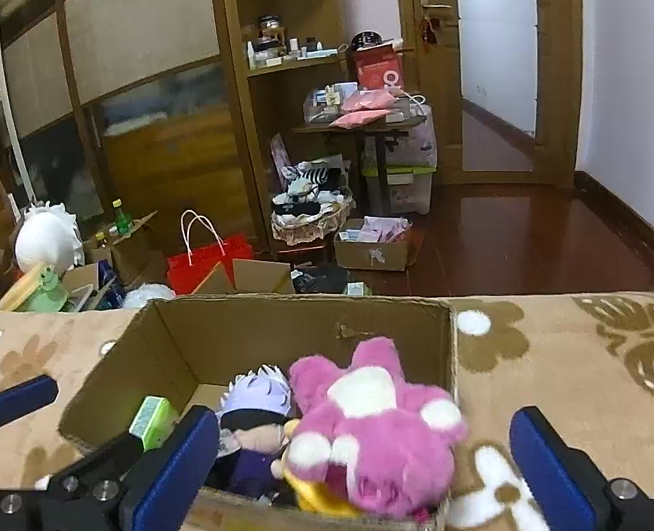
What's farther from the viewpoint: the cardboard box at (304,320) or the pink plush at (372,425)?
cardboard box
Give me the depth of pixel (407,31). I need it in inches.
57.8
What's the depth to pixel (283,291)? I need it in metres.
0.860
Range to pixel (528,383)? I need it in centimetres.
28.3
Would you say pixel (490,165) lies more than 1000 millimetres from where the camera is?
Yes.
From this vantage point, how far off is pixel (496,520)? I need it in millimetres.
192
